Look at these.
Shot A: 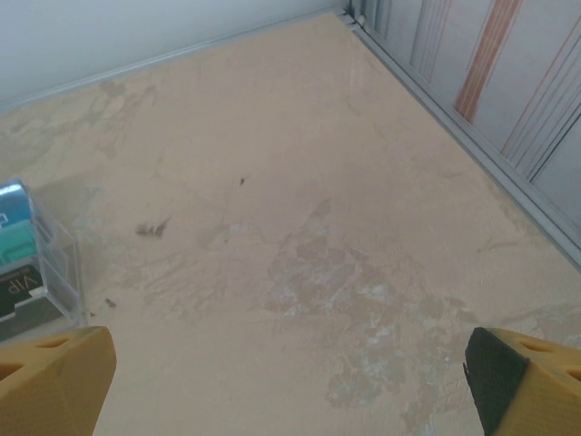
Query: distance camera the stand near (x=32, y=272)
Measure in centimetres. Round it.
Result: 27
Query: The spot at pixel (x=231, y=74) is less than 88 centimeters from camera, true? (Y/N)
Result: Y
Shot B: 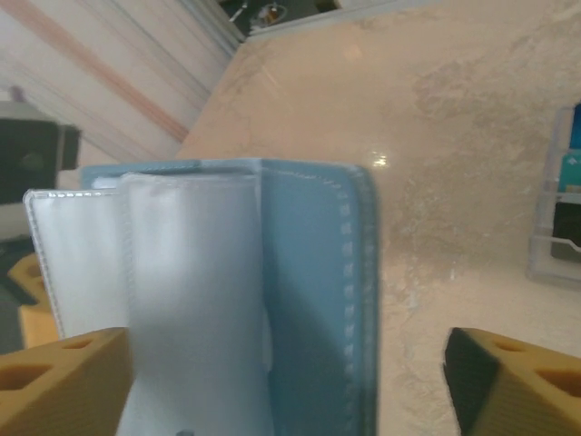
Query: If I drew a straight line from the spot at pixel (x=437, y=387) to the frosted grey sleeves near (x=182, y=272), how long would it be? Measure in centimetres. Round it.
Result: 27
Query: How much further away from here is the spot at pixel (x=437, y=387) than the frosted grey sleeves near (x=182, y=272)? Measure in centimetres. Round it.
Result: 18
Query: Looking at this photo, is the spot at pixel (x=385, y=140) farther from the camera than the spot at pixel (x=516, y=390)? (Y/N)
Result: Y
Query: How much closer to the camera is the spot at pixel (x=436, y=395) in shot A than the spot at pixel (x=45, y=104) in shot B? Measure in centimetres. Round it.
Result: 35
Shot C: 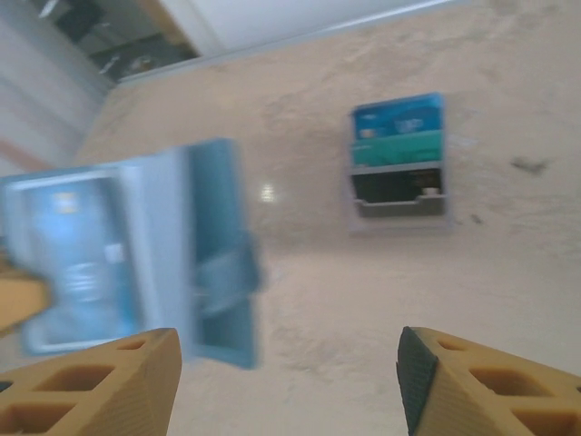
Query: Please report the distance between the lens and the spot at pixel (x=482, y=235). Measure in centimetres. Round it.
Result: 34
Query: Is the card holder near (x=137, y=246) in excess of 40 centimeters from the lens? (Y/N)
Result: N
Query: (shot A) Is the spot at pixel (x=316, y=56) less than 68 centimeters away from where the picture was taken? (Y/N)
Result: Y
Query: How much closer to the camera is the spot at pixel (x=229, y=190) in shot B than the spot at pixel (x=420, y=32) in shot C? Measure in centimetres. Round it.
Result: 39
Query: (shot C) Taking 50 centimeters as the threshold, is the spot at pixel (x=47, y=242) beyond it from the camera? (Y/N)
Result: N
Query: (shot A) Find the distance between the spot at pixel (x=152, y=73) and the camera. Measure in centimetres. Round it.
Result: 48
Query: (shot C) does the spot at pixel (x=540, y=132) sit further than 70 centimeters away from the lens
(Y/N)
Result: N
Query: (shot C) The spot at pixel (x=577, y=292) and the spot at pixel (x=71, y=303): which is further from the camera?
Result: spot at pixel (x=577, y=292)
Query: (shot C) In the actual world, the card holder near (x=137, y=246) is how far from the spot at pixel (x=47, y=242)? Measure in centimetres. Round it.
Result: 5
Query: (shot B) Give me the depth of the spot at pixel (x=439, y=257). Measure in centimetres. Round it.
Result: 33
